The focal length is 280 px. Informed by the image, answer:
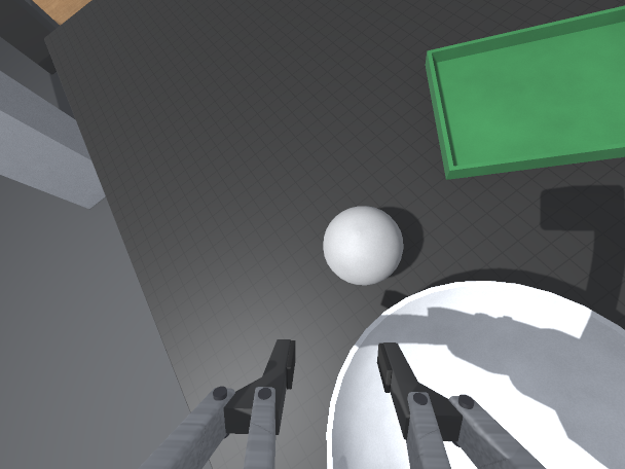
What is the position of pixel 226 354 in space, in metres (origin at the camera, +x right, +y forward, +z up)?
(-0.071, 0.230, -0.100)

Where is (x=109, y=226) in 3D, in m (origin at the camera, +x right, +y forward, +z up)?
(-1.130, 1.553, 0.041)

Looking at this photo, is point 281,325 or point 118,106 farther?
point 118,106

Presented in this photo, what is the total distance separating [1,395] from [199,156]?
6.564 ft

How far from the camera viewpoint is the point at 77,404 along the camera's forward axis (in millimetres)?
1266

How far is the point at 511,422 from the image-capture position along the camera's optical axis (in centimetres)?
16.6

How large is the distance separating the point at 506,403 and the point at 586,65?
0.883 ft

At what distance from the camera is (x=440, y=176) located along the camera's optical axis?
0.229 meters

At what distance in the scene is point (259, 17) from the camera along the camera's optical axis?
352 millimetres

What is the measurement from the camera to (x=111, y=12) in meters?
0.450

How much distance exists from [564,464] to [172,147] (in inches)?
16.45

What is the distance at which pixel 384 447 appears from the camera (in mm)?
173

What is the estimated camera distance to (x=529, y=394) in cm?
16.8

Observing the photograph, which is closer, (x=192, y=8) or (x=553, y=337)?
(x=553, y=337)

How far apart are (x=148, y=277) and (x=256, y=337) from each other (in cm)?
13.2

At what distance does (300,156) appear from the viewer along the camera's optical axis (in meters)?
0.271

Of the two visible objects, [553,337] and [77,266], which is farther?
[77,266]
